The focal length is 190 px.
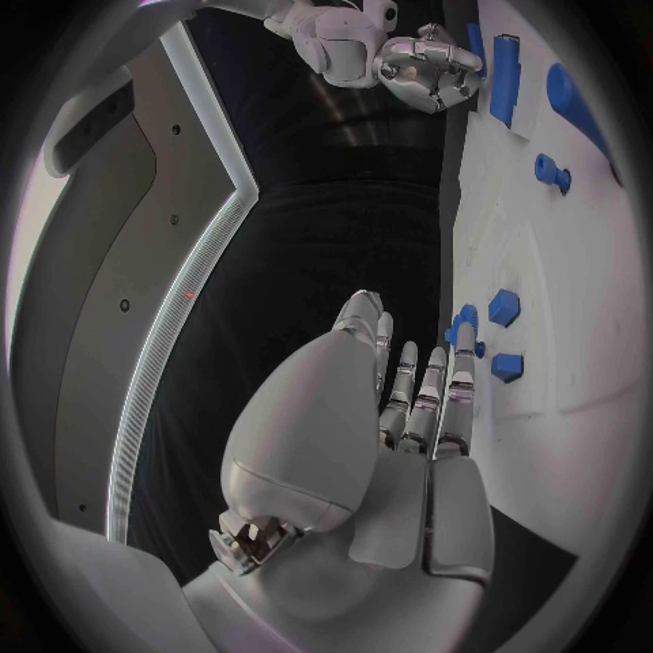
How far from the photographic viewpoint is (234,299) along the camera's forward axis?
942mm

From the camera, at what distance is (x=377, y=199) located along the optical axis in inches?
35.33

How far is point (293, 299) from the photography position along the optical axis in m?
0.813

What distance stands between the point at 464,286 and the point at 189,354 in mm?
1222

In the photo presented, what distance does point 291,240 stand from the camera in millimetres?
978

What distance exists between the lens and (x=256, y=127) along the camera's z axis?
0.932 metres

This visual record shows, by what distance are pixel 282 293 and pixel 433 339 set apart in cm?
65.4

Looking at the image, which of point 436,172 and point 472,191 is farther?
point 436,172

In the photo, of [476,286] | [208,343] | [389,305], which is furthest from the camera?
[208,343]

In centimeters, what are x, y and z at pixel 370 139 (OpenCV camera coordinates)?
(22.0, -80.3, 77.8)

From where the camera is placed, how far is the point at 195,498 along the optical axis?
57.3cm

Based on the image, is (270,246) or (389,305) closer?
(389,305)

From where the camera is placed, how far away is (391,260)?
73.5cm

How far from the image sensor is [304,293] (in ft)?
2.648

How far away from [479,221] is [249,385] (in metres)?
0.800

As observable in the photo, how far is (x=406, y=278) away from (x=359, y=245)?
25.2cm

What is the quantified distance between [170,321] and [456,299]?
55.84 inches

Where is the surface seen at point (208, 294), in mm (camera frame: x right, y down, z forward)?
(-780, -175, 1051)

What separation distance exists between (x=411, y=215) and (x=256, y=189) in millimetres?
1268

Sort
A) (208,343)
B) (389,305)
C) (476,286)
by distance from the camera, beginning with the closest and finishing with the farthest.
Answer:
(476,286), (389,305), (208,343)

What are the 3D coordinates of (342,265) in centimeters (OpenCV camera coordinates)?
(5.7, -22.0, 80.1)

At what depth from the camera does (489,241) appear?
0.394 ft

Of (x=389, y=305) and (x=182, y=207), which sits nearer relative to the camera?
(x=389, y=305)
